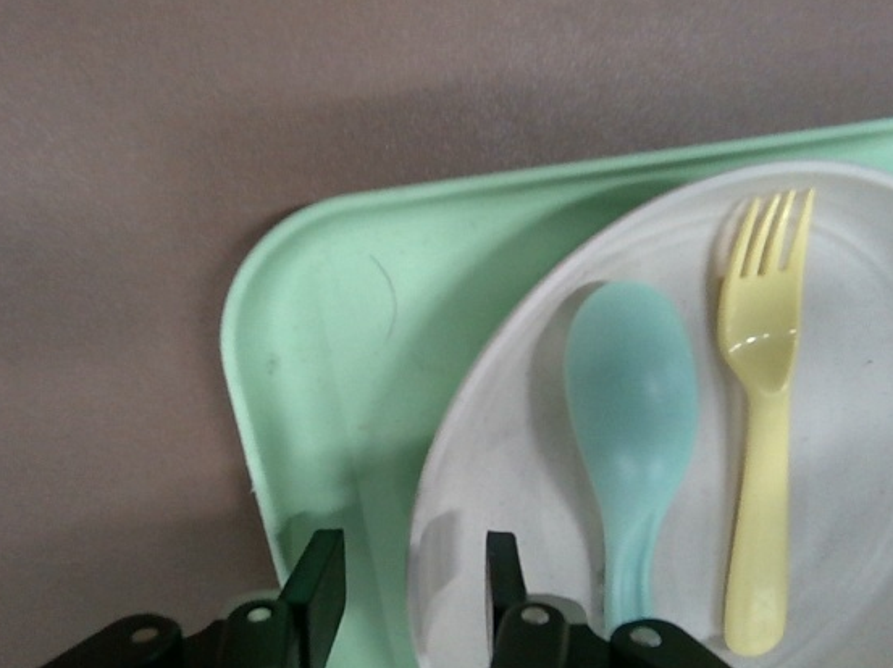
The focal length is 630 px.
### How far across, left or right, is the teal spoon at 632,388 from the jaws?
5.4 centimetres right.

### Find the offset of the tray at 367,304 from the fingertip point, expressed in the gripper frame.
1.0 centimetres left, then 7.6 centimetres up, then 1.0 centimetres back.

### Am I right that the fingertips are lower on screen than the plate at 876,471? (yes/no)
Yes.

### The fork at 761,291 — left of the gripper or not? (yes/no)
No.

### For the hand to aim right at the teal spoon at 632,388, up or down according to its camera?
Up.

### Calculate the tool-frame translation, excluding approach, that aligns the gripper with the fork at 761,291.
9.4 centimetres right, then 8.0 centimetres up.

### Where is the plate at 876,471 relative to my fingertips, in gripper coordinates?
14.8 centimetres right, then 2.2 centimetres up, then 4.0 centimetres forward.

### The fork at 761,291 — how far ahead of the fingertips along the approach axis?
Approx. 1.1 centimetres.

